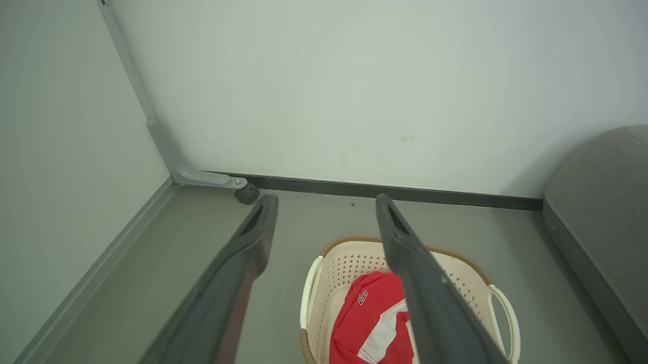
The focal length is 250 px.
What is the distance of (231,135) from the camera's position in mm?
640

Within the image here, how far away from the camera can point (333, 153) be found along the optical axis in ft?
2.145

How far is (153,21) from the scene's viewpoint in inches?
18.59

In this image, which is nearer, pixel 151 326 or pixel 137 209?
pixel 151 326

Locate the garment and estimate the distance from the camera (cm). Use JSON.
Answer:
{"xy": [372, 324], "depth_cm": 43.3}

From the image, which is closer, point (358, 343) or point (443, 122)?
point (358, 343)

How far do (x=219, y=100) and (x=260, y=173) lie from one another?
0.744ft

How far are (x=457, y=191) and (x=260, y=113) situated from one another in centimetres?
58.5

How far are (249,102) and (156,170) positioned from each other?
29.9 centimetres

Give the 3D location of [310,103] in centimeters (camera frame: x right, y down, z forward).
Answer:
(-3.6, -20.7, 56.8)

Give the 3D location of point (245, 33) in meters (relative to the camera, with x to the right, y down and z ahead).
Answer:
(-0.160, -0.320, 0.478)

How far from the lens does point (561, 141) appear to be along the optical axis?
57.3 centimetres

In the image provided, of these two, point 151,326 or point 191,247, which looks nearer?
point 151,326

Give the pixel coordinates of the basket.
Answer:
(314,283)

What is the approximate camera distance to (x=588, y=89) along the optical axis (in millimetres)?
486

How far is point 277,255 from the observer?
58.8 centimetres

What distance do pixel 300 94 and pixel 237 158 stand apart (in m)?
0.266

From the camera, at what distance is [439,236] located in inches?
25.54

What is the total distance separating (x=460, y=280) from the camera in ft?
1.453
